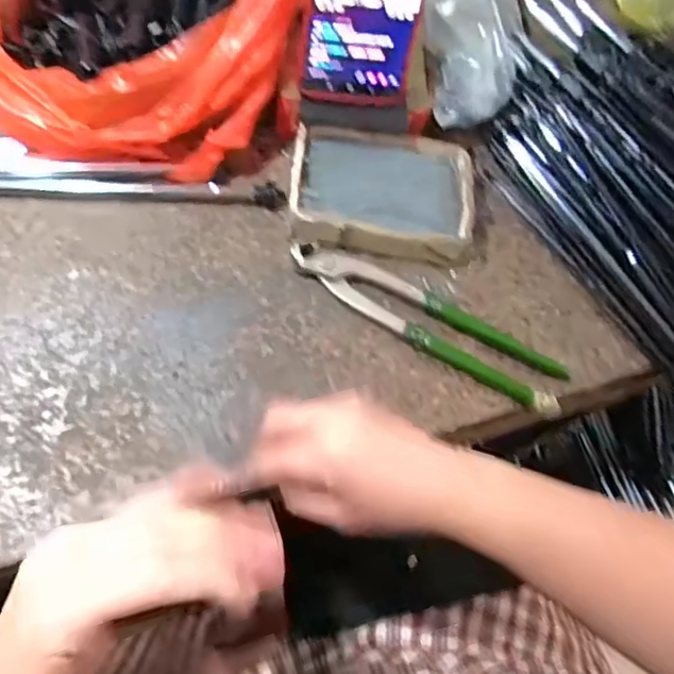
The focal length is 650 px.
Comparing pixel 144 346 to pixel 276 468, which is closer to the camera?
pixel 276 468

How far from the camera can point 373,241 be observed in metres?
0.46

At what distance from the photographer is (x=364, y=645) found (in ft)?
1.67

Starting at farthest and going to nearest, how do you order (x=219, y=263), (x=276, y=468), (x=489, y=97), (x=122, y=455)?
(x=489, y=97) → (x=219, y=263) → (x=122, y=455) → (x=276, y=468)

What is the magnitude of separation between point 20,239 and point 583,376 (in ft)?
1.33

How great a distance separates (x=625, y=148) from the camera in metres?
0.50

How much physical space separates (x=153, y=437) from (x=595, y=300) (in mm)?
329

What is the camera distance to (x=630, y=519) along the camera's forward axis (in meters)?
0.34

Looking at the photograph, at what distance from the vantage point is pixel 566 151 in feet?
1.67

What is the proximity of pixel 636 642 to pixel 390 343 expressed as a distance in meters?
0.20

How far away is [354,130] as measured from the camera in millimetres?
483

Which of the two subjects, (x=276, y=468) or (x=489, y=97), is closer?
(x=276, y=468)

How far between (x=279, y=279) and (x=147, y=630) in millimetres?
271

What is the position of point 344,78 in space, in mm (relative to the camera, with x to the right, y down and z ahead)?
(4, -187, 448)

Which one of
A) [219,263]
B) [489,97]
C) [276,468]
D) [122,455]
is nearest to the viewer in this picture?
[276,468]

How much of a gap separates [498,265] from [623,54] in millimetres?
205

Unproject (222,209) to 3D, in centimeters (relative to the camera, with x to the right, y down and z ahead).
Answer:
(-8.8, -9.8, 47.6)

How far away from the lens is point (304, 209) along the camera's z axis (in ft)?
1.50

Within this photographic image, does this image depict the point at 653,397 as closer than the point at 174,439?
No

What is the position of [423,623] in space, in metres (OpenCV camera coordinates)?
(0.057, 0.198, 0.511)

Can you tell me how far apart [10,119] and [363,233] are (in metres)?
0.26

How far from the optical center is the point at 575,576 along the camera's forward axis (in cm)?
34.6

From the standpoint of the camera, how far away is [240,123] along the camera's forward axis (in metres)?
0.45
